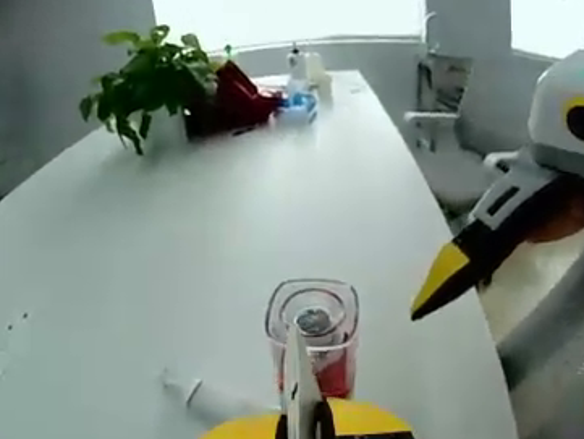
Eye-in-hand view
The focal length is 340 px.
Pixel [435, 85] is at a depth of 1804 millimeters.
As the crow flies, pixel [455, 431] to pixel [435, 85] is 1996 millimeters.
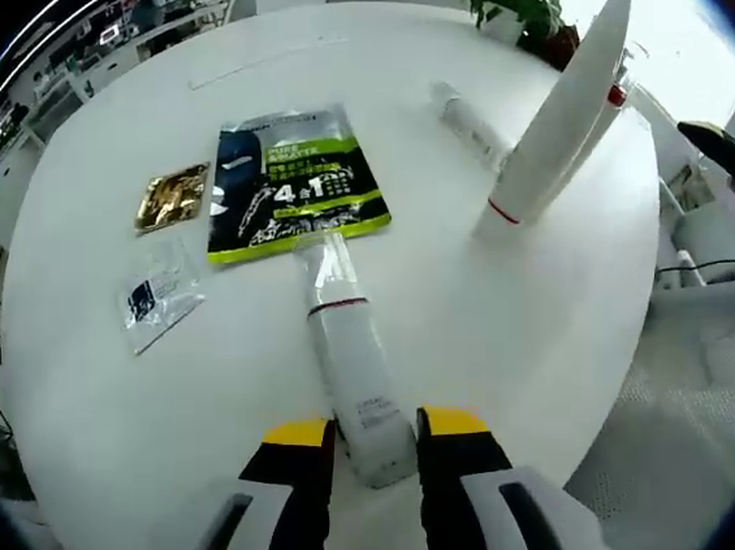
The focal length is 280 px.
Pixel [199, 420] is at a depth of 114 millimeters.
As the crow flies, pixel [419, 395] to pixel [552, 324] is 104 millimeters.
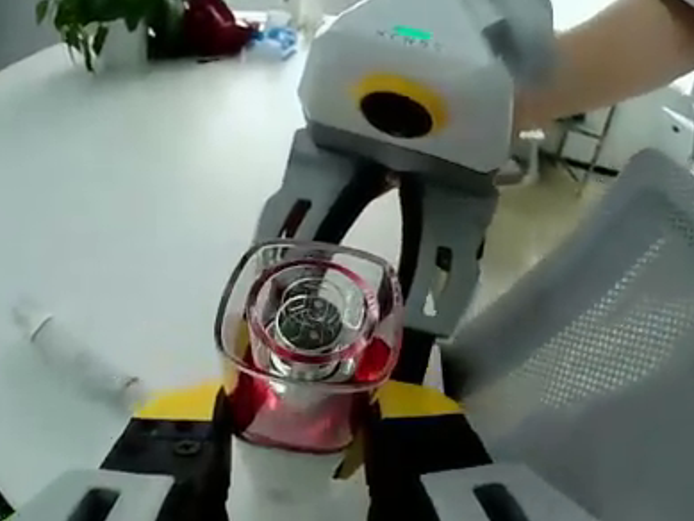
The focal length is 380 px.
Pixel [421, 396] is at a depth of 102 millimeters.
As the crow flies, pixel [86, 279] to pixel [368, 102] is 275 millimeters.
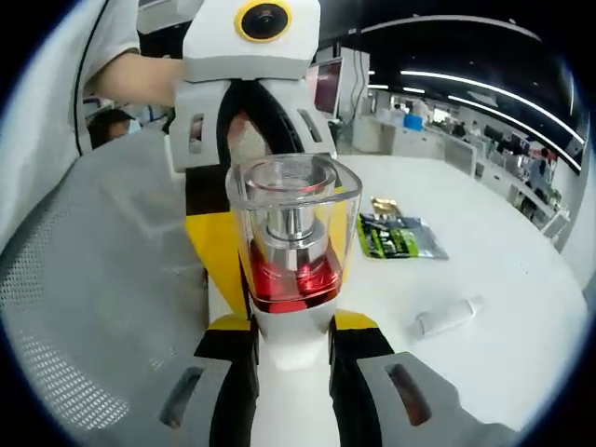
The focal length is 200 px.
Pixel [307, 122] is at a depth of 105 millimeters.
As the crow flies, pixel [428, 351] to pixel [307, 122] is 240 millimeters.
